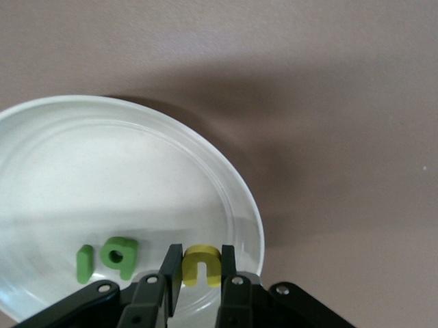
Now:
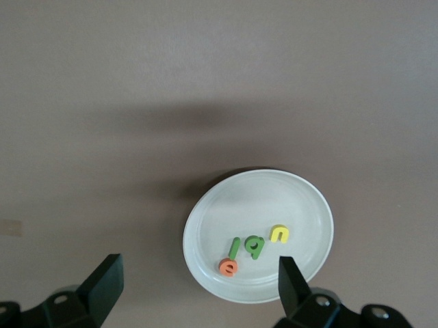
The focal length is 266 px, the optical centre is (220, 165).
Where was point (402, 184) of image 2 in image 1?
[429, 119]
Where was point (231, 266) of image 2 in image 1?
hidden
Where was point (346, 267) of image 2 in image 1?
[316, 289]
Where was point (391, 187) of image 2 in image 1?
[403, 127]
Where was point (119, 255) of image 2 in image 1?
on the gripper
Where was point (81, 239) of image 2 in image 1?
out of view
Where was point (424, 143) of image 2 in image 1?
out of view
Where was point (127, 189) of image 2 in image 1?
out of view
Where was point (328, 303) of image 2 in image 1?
on the gripper
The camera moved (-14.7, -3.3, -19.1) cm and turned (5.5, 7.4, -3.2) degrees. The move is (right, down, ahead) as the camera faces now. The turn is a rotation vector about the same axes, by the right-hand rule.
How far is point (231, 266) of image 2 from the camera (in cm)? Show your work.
Match in image 1: hidden, so can't triangulate
Depth ≈ 37.1 cm
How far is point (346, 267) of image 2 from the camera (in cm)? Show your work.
Match in image 1: (316, 289)
Lens distortion: small
Corrected for the turn = (316, 289) rotated by (-5.5, -7.4, 3.2) degrees = (275, 321)
Parallax in x = 275 - 346 = -71 px
Pixels from centre = 275 - 220 = 55 px
Depth = (focal length · move right - pixels from centre · move ahead) / parallax = (266 · (-14.7) - 55 · (-19.1)) / (-71) = (-3910.2 - (-1050.5)) / (-71) = -2859.7 / (-71) = 40.3 cm
